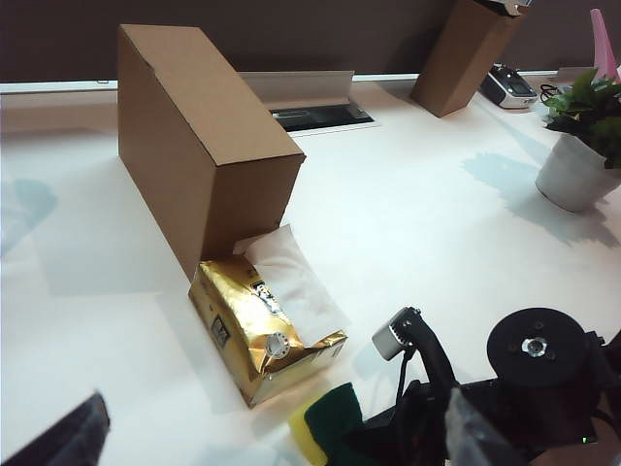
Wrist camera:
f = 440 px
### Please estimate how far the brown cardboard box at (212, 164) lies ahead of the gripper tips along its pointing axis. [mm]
280

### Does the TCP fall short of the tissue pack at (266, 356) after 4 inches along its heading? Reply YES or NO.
YES

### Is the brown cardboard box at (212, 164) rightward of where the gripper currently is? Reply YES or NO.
NO

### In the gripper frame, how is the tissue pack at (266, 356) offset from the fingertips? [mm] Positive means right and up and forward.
[-39, -199, 218]

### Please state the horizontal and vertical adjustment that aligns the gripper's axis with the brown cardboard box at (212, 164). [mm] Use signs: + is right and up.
[-82, -46]

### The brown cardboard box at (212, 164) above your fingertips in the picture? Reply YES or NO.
YES

